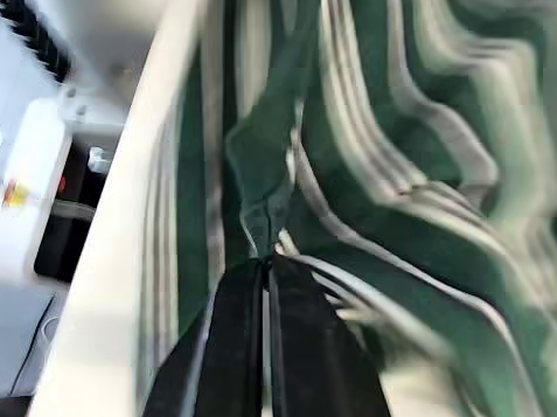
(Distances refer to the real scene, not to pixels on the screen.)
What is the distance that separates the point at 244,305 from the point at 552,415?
0.109 metres

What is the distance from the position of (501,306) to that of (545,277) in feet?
0.049

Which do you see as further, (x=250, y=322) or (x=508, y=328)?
(x=508, y=328)

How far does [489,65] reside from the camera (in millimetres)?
122

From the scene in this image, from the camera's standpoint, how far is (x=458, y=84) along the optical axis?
0.123 m

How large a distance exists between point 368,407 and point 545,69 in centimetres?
12.1

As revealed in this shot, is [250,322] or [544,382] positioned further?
[544,382]

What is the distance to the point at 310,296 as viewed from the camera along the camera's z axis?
0.073 meters

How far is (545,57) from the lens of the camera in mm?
117

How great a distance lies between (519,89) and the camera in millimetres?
118

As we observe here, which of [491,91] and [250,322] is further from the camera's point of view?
[491,91]

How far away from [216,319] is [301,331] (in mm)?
17

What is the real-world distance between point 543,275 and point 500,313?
0.016m

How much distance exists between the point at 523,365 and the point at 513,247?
0.108 ft

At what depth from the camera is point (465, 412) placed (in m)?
0.106

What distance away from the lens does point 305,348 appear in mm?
61

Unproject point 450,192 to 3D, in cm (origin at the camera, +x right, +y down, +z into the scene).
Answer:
(5.6, -0.5, 11.6)

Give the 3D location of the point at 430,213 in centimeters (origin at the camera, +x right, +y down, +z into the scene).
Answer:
(4.6, 0.2, 10.7)

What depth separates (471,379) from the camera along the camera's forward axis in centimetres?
10.1

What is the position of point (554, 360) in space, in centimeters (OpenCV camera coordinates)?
(7.7, 4.2, 9.7)

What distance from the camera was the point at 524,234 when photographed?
4.16 inches
